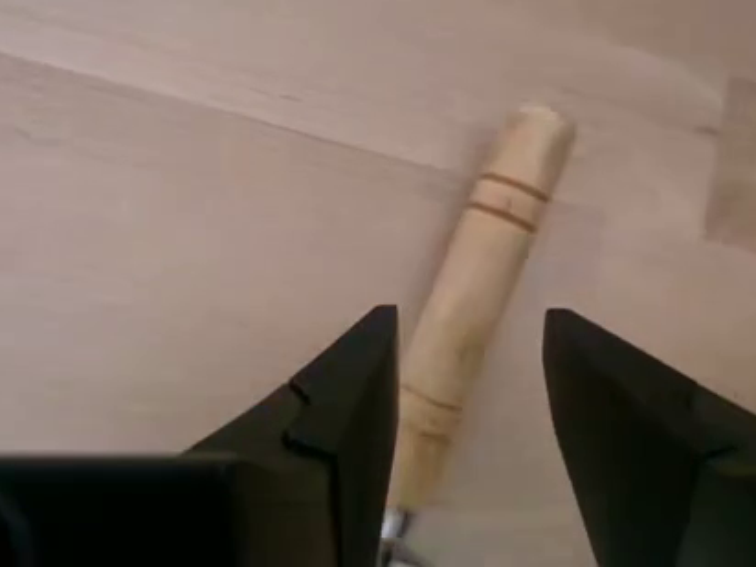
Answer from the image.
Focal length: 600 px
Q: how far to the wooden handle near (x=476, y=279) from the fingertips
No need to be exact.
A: 2 centimetres.
